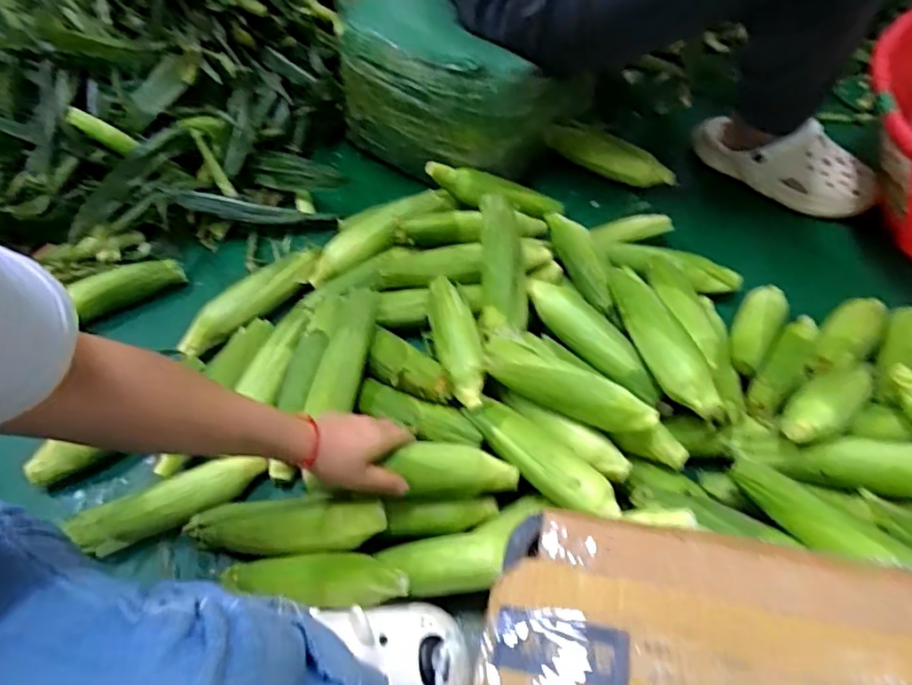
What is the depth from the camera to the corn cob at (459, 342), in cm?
75.5
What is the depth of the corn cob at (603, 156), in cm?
100.3
